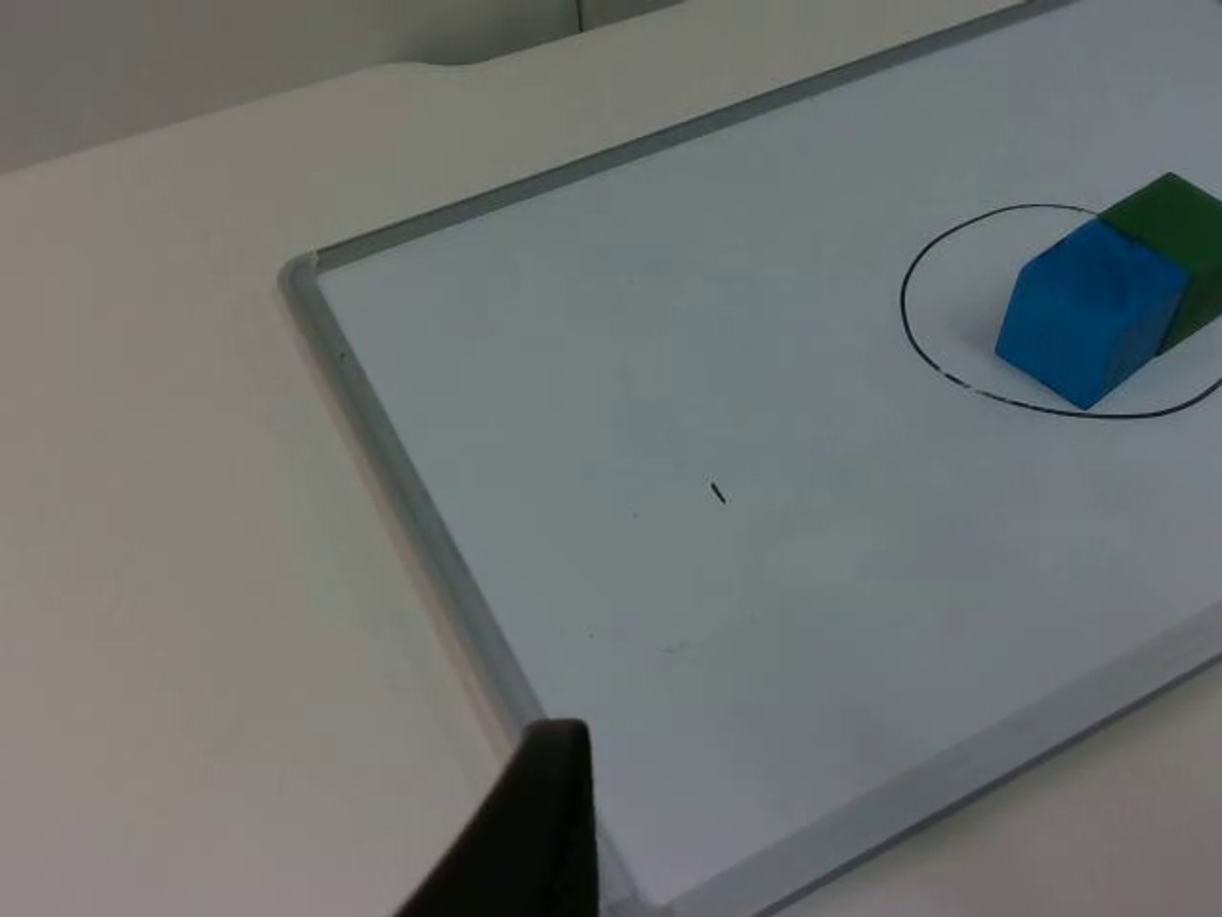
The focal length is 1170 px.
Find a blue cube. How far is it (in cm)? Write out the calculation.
Pixel: (1096, 300)
Endpoints: (1048, 386), (1130, 239)
Span in the image = sqrt((1130 - 1048)^2 + (386 - 239)^2) = 168 px
Physical span: about 6.8 cm
Distance = focal length * physical span / span in the image = 1170 * 6.8 / 168 = 47.4 cm
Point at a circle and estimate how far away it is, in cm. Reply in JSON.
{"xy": [969, 262], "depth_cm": 57.2}
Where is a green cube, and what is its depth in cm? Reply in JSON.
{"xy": [1173, 218], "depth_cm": 50.5}
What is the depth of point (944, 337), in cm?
54.0
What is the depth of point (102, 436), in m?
0.529
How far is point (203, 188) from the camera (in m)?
0.646
